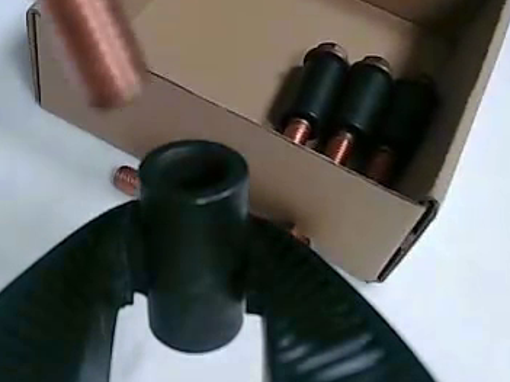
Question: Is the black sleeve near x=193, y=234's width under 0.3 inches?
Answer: No

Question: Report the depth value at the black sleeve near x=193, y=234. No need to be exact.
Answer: 5 inches

